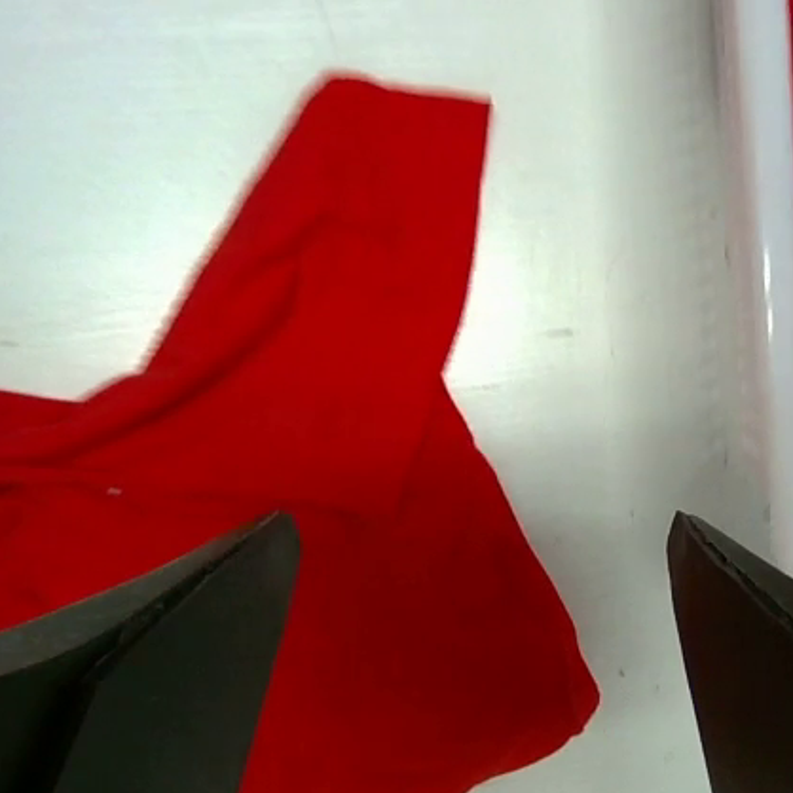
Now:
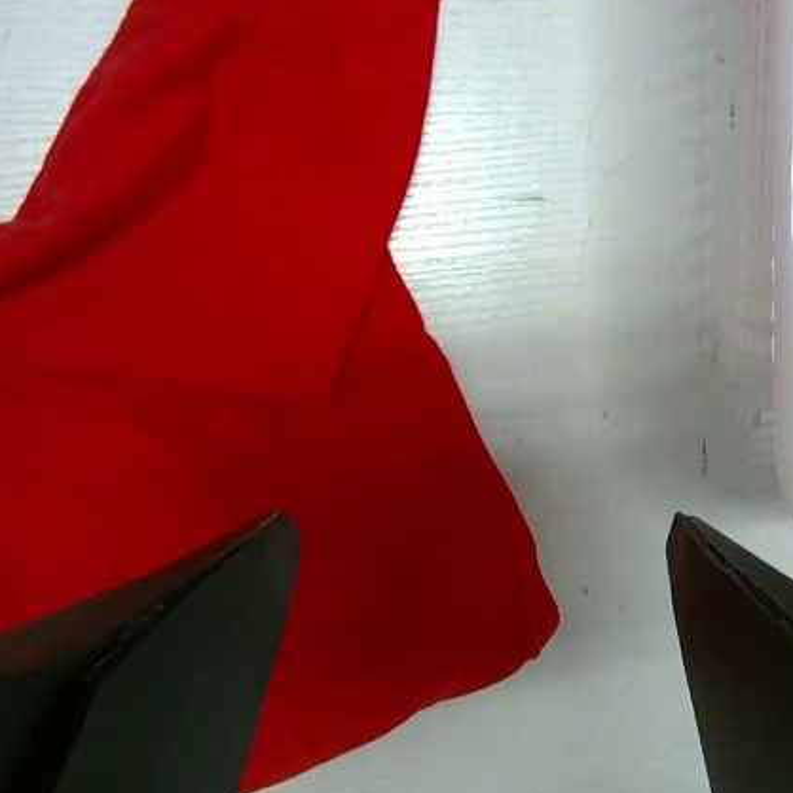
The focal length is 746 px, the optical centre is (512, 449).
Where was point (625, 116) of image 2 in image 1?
[636, 263]
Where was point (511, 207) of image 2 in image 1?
[545, 341]
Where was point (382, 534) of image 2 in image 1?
[441, 623]
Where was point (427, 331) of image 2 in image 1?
[477, 446]
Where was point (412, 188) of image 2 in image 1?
[461, 328]
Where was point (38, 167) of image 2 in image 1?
[164, 329]
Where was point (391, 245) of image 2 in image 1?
[445, 375]
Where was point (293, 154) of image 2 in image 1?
[365, 307]
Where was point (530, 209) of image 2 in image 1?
[560, 341]
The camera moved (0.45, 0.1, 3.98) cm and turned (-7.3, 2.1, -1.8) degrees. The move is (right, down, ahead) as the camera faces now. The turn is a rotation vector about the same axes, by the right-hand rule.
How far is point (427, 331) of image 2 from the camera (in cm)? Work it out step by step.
Same point in image 1: (477, 446)
Lens distortion: small
Corrected for the turn = (477, 446) rotated by (7.3, -2.1, 1.8) degrees = (451, 349)
Disparity in x = 451 - 427 = 24 px
Pixels from centre = 451 - 512 = -61 px
Depth = (focal length * move right - pixels from centre * move ahead) / disparity = (746 * 0.45 - (-61) * 3.98) / 24 = (335.7 - (-242.78)) / 24 = 578.48 / 24 = 24.1 cm
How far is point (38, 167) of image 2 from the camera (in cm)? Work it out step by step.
Same point in image 1: (164, 329)
Lens distortion: small
Corrected for the turn = (164, 329) rotated by (7.3, -2.1, 1.8) degrees = (124, 214)
Disparity in x = 124 - 38 = 86 px
Pixels from centre = 124 - 512 = -388 px
Depth = (focal length * move right - pixels from centre * move ahead) / disparity = (746 * 0.45 - (-388) * 3.98) / 86 = (335.7 - (-1544.24)) / 86 = 1879.94 / 86 = 21.9 cm
